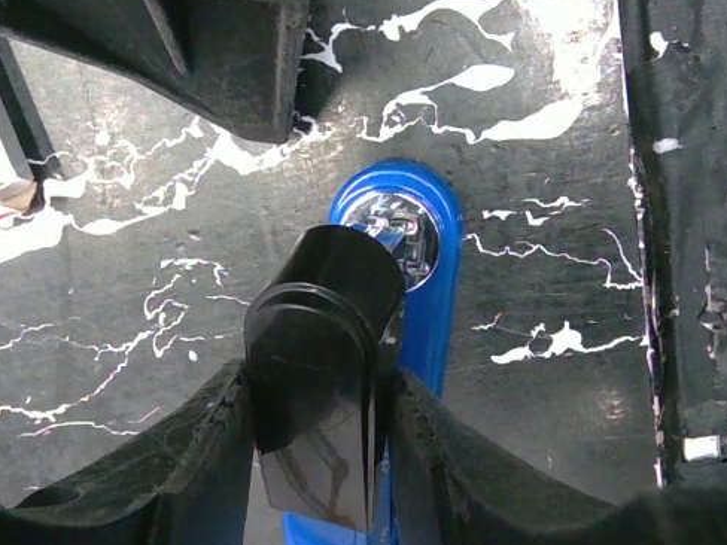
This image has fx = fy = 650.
[request] For the point at 76,328 and the point at 681,171, whose distance to the camera is larger?
[reply] point at 76,328
[request] What's the distance from my viewpoint to the point at 662,189? Measure in inches.
[reply] 7.0
[request] distance from camera to the point at 694,343? Measure in inches.
[reply] 7.5
[request] Measure how far the blue stapler at 431,307 and the point at 578,365 are from each other. Measure in inches.
[reply] 2.0
[request] What's the z-distance of the blue stapler at 431,307 from the camera? Measure in inches.
[reply] 7.1
[request] what is distance of the point at 461,171 to the camera
Measure in inches.
[reply] 7.1
[request] Can you tell how far the point at 517,294 is from the camera? Measure in inches.
[reply] 7.5
